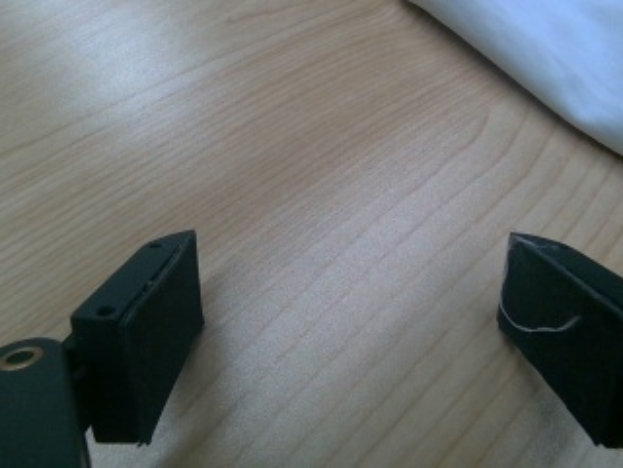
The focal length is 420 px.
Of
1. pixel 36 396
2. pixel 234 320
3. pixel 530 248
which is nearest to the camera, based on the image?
pixel 36 396

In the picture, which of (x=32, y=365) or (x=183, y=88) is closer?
(x=32, y=365)

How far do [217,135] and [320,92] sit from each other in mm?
37

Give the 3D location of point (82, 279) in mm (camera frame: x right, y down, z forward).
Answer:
(-59, 12, 109)

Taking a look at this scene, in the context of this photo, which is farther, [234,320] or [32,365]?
[234,320]

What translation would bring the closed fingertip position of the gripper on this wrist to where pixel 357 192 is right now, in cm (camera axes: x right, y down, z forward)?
(0.3, -2.0, 0.8)

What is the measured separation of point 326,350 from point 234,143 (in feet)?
0.226

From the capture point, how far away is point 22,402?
5.3 centimetres

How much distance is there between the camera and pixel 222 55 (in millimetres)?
150

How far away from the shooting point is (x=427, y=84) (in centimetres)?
14.3

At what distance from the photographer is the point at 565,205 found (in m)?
0.119

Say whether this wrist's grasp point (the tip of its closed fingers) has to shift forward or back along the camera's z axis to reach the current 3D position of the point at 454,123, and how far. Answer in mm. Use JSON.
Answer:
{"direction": "forward", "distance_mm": 20}

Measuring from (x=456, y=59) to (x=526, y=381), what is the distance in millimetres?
109

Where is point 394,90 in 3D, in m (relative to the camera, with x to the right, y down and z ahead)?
(0.028, -0.048, 0.141)

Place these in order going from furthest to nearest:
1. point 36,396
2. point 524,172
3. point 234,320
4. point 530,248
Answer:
point 524,172 → point 234,320 → point 530,248 → point 36,396

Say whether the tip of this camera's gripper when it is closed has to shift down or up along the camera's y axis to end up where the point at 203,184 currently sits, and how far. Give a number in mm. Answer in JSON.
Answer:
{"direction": "up", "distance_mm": 22}

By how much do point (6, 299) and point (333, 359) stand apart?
0.084 m

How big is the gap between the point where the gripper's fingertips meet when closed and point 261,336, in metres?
0.030

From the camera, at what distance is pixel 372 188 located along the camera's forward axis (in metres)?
0.122

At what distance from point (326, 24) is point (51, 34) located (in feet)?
0.337

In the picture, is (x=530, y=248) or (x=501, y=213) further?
(x=501, y=213)

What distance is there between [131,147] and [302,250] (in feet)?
0.209

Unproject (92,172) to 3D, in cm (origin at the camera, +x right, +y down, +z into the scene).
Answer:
(-6.5, -1.8, 12.5)

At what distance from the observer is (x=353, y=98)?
0.139 m

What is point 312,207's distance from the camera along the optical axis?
0.390 feet

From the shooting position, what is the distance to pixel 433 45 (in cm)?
15.2

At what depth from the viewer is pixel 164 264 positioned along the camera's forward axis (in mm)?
76
